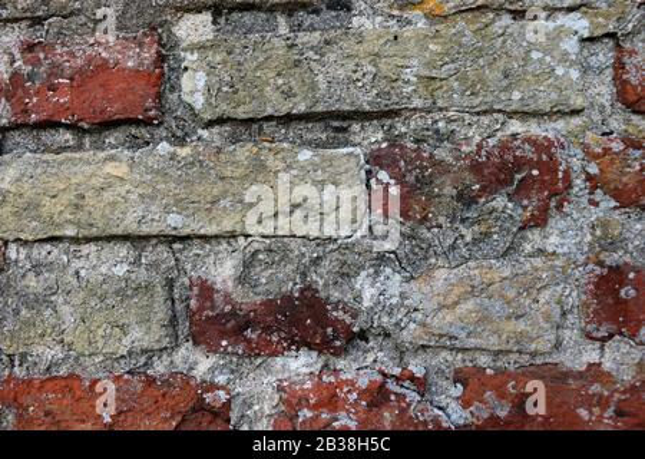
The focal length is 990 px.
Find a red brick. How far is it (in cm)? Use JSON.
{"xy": [476, 178], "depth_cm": 55.9}
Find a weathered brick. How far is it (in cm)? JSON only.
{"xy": [386, 72], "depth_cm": 56.3}
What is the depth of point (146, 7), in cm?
58.2
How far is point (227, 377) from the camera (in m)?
0.573
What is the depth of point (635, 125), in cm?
55.0
